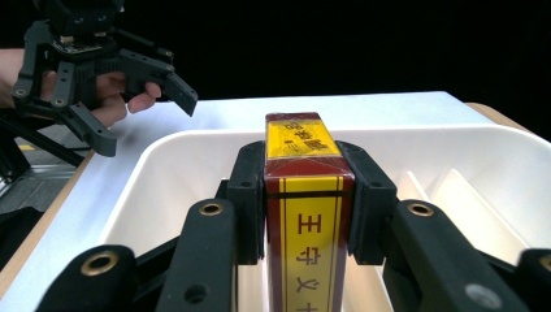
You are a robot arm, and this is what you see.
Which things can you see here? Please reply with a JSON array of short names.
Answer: ["black gripper jaws", "dark red and yellow box", "white bin", "white tabletop", "second black gripper", "human hand"]
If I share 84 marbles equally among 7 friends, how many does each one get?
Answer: 12 marbles
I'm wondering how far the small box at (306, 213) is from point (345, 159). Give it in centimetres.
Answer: 2.0
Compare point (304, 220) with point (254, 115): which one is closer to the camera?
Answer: point (304, 220)
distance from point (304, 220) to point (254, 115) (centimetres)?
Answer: 30.2
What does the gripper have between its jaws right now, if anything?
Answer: A dark red and yellow box
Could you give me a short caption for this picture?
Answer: Gripper holding a box over a white bin
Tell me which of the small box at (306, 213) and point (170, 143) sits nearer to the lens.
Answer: small box at (306, 213)
